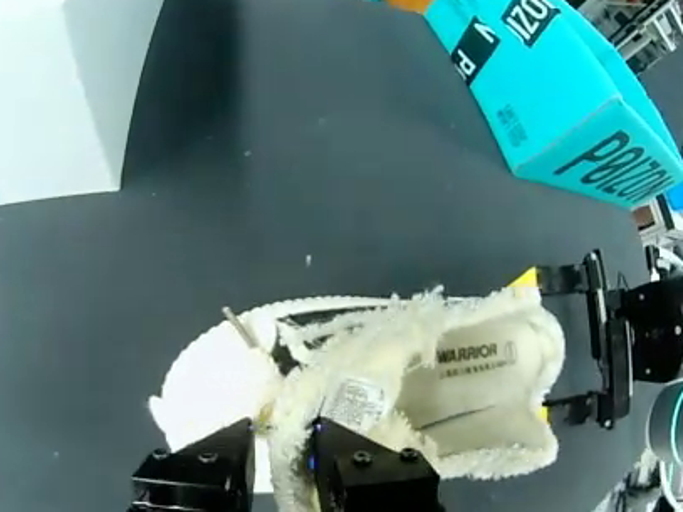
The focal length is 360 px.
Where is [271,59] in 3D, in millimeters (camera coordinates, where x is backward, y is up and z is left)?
(-281, 179, 56)

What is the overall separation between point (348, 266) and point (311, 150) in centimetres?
9.2

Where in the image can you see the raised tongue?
(353, 400)

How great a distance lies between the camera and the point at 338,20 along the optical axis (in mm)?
342

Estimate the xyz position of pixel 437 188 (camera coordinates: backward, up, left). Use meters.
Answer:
(-0.290, 0.057, -0.081)

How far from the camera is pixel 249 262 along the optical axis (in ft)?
0.69

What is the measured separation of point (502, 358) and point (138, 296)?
240 mm

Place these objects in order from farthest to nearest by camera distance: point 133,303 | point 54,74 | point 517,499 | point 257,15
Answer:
point 257,15 → point 517,499 → point 133,303 → point 54,74

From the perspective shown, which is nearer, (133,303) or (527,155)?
(133,303)

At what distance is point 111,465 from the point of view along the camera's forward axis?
0.14 meters

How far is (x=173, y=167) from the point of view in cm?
21.3

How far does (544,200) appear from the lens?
35.6 cm

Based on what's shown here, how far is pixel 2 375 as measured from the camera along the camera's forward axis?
0.414ft

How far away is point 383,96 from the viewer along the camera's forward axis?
0.31 meters

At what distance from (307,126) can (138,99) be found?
0.13 m

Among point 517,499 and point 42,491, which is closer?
point 42,491

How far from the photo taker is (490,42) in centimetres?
32.7

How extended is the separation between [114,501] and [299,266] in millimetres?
182
